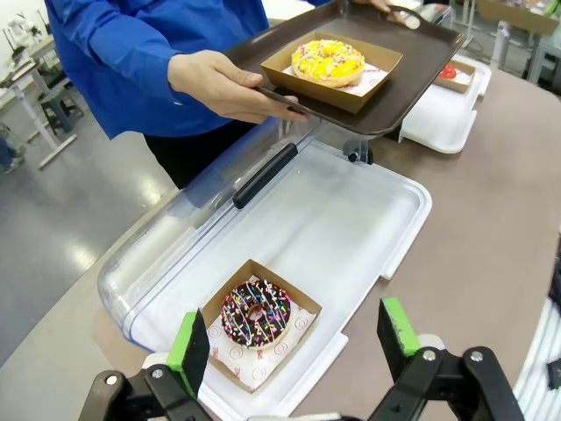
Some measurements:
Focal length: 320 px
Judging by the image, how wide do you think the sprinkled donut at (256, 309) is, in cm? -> about 9.2 cm
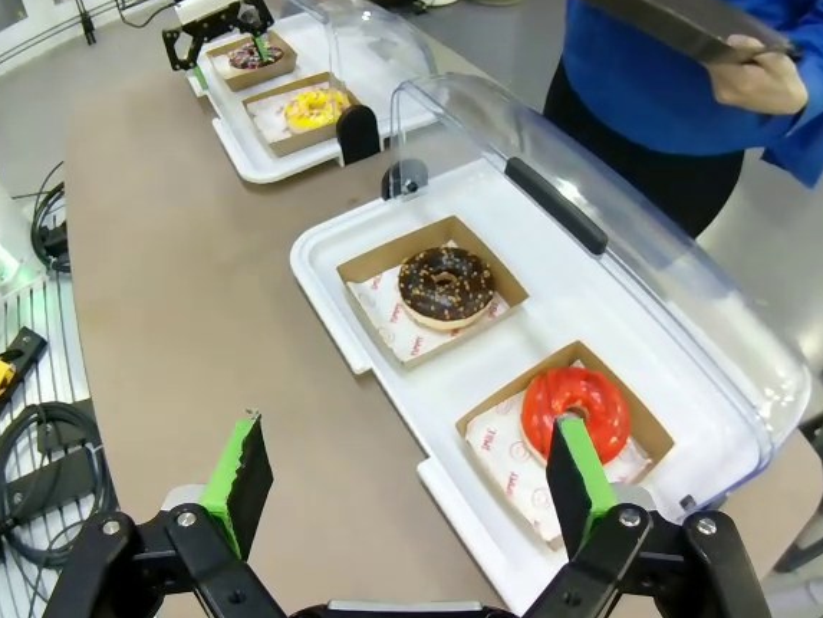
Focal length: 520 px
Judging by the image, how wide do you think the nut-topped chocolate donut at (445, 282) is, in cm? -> about 9.2 cm
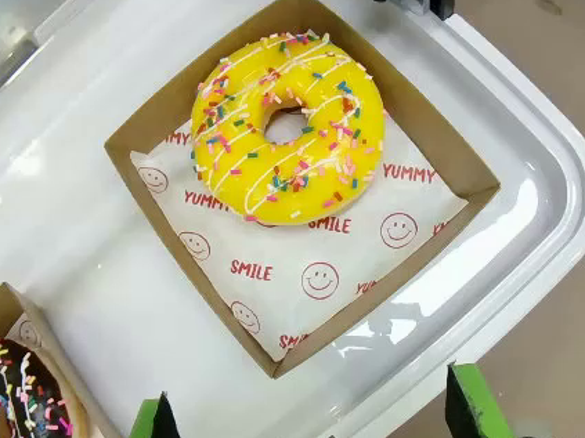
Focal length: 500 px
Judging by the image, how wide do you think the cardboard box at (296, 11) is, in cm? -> about 13.5 cm
